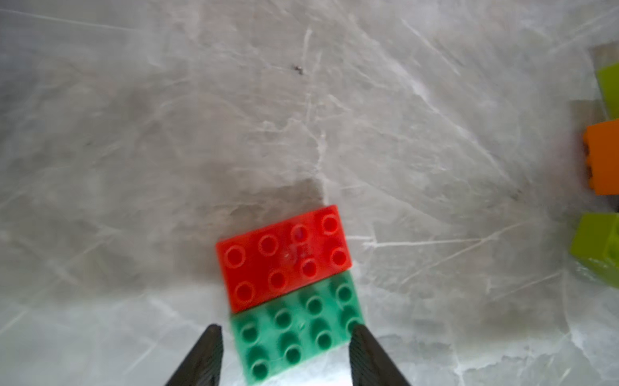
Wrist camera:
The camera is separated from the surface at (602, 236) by 8 in.
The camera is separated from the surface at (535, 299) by 8 in.
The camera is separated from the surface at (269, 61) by 6 in.
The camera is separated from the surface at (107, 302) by 5 in.
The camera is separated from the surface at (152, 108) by 5 in.
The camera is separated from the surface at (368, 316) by 6 in.
